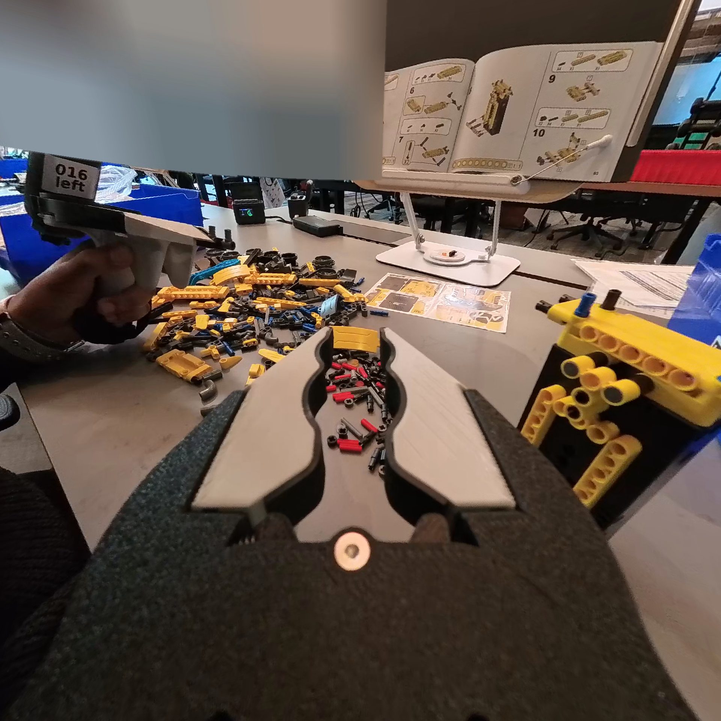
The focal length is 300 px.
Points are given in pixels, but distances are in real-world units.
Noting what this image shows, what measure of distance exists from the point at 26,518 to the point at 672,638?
346mm

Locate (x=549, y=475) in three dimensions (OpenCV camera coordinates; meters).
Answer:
(0.044, 0.026, 0.070)

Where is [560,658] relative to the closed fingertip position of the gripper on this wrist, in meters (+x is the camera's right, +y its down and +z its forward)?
(0.027, 0.055, -0.112)

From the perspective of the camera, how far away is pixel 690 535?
0.558ft

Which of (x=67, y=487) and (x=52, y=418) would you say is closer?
(x=67, y=487)

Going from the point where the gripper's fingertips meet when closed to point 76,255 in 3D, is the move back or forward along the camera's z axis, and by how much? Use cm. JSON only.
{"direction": "forward", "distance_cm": 10.3}

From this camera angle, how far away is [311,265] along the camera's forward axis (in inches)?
20.19

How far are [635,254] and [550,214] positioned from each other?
147.6 cm

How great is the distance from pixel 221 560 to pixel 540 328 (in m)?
0.397

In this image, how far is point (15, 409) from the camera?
359 mm

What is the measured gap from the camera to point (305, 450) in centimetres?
7.5

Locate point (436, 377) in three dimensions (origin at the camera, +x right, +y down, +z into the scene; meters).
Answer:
(0.025, 0.006, 0.101)

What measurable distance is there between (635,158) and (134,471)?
0.548 metres

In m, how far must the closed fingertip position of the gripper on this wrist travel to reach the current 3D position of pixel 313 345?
0.040

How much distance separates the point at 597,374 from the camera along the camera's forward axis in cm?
11.0

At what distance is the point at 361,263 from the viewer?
54.8 cm

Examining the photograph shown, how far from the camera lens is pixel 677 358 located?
0.102 m

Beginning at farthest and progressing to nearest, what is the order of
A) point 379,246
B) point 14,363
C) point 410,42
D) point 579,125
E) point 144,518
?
point 379,246, point 410,42, point 579,125, point 14,363, point 144,518

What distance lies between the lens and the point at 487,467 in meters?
0.071

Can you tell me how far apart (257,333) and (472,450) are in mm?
308

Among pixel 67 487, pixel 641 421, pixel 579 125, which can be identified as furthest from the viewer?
pixel 579 125

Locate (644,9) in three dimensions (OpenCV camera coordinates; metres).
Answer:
(0.283, -0.349, 0.301)

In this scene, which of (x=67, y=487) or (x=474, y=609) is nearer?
(x=474, y=609)

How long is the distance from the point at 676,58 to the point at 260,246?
623 mm

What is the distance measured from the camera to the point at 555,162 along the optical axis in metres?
0.344

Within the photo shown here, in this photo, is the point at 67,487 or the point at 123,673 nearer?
the point at 123,673

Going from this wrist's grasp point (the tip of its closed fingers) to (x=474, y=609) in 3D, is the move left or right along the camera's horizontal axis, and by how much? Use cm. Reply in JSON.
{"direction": "right", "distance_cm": 1.7}
